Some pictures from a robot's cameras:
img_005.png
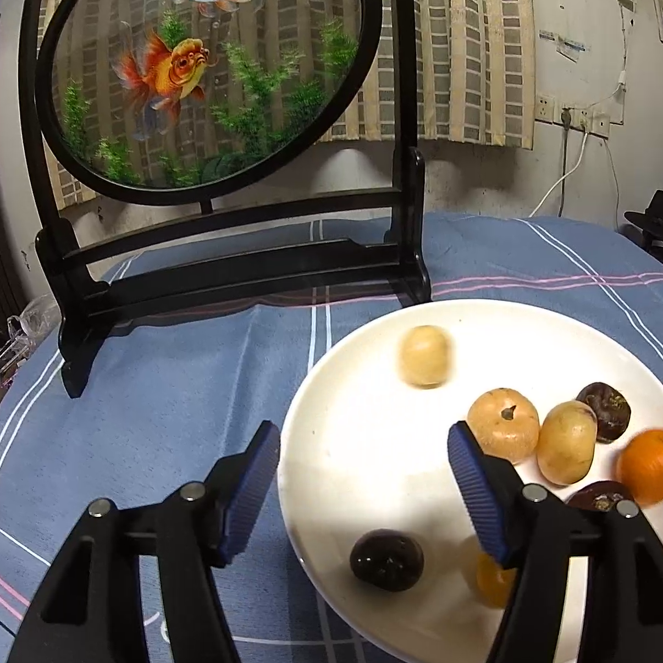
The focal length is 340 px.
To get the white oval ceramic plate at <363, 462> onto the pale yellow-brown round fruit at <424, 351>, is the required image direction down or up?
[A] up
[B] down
A

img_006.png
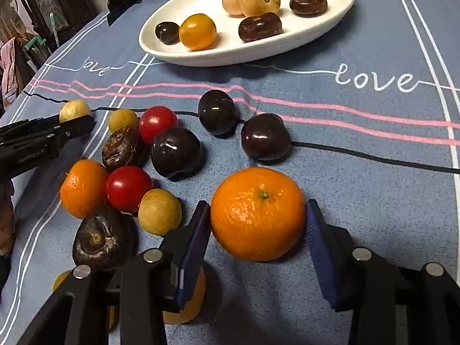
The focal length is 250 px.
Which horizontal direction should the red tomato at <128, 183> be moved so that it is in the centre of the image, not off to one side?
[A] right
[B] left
A

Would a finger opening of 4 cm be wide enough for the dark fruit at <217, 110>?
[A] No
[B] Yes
B

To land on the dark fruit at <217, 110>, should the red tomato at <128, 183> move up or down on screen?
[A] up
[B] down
A

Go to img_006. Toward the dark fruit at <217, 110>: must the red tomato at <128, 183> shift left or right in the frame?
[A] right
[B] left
A

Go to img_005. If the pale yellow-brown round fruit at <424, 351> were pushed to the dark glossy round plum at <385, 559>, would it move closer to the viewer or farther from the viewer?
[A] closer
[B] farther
A

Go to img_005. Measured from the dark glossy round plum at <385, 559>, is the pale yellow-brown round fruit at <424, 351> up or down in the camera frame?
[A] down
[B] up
B

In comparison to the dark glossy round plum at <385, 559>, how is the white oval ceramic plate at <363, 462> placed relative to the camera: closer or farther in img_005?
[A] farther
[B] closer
A

